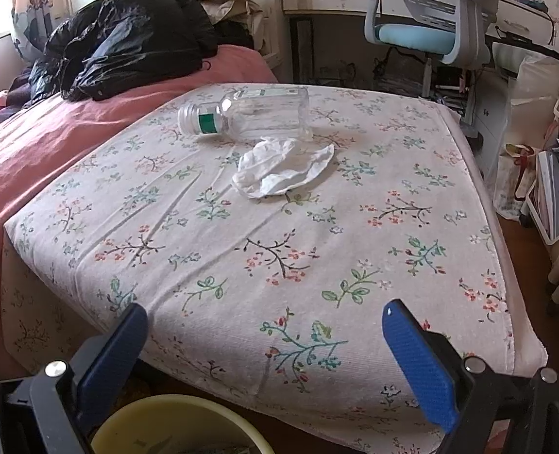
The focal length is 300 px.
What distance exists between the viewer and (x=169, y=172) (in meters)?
0.302

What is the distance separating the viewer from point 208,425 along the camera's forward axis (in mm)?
317

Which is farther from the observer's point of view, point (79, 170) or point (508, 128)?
point (508, 128)

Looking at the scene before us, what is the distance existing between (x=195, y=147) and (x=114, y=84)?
30.4cm

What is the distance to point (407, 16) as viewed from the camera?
2.898 ft

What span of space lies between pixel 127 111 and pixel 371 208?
437mm

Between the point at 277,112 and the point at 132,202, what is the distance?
17.7cm

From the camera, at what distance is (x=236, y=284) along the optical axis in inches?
7.13

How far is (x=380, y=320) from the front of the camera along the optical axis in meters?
0.153

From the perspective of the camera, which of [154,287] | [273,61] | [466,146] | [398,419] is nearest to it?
[398,419]

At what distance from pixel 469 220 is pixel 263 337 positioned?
7.30 inches

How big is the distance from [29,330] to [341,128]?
482 mm

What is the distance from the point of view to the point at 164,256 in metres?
0.203

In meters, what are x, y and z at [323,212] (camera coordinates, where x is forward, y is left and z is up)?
(0.233, -0.035, 0.011)

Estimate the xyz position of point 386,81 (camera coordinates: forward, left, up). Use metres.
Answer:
(1.345, -0.561, 0.748)

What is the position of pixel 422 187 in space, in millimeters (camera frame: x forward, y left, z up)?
(251, -131, 36)

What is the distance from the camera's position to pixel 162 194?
26.9cm

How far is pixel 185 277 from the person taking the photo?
0.186m

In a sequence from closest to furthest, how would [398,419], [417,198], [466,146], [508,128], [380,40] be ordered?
[398,419]
[417,198]
[466,146]
[508,128]
[380,40]

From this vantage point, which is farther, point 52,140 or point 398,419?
point 52,140

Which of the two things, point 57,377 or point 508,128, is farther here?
point 508,128

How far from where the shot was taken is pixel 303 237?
21.3 cm

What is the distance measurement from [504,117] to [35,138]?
120.5cm
